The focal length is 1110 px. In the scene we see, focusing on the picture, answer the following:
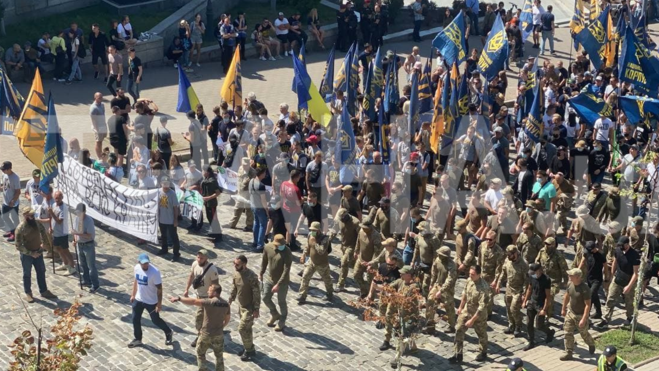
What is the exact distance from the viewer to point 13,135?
69.9 ft

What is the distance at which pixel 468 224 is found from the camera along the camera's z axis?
1764cm

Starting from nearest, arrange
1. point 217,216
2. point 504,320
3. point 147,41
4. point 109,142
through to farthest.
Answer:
point 504,320 → point 217,216 → point 109,142 → point 147,41

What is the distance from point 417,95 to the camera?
2163 cm

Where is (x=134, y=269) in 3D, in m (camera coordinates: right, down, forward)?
(-2.71, 1.17, 15.53)

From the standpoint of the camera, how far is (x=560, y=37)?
34382 millimetres

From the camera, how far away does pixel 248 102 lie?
2173 cm

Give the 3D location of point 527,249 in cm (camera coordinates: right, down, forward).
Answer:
(288, 94, 1624)

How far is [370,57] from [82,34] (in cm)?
718

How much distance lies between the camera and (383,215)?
56.4 ft

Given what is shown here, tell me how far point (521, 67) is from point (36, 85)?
16027 mm

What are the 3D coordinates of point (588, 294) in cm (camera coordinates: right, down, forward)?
(345, 145, 1483)

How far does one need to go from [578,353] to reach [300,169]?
624cm

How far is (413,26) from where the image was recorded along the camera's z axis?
1333 inches

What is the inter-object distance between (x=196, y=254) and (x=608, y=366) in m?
7.45

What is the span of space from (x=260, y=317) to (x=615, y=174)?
7880 millimetres

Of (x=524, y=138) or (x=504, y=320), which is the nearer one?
(x=504, y=320)

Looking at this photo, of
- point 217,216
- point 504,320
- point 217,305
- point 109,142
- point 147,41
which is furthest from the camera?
point 147,41

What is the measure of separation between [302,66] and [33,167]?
18.2 feet

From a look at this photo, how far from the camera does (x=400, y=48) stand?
32779 mm

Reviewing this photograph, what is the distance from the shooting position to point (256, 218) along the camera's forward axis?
1794 cm

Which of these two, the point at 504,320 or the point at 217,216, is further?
the point at 217,216

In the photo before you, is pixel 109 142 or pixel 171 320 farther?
pixel 109 142
